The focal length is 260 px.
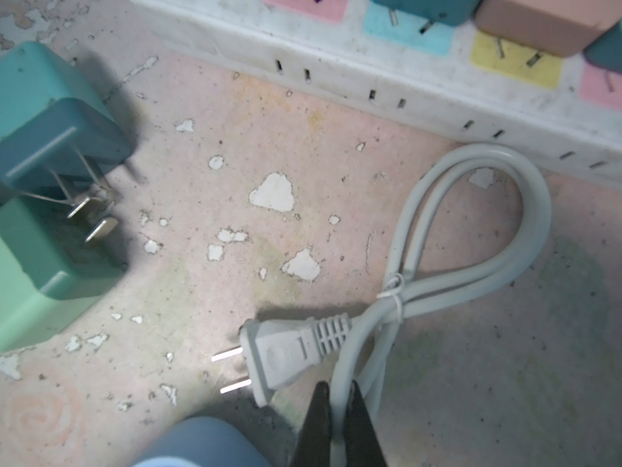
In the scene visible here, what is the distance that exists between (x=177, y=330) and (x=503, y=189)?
0.548ft

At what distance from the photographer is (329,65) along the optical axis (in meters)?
0.11

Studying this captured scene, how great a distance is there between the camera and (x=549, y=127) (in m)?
0.09

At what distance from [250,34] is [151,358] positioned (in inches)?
5.43

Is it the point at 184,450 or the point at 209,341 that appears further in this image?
the point at 209,341

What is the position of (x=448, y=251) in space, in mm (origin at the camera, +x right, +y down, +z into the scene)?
(65, 8, 119)

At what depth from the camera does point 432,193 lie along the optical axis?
12.0 centimetres

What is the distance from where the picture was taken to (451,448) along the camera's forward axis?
0.11 meters

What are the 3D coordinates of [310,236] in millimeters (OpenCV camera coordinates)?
(0, 2, 126)

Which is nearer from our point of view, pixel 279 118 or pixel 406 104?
pixel 406 104

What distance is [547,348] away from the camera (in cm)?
10.9

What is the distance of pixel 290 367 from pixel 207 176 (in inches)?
3.62

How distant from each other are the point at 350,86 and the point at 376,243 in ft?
0.22

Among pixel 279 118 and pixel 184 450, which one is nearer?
pixel 184 450

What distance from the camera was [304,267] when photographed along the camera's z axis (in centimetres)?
12.4

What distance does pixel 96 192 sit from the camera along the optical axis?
139mm

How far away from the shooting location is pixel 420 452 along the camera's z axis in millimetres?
110

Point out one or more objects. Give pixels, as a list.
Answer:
- plug cord (541, 218)
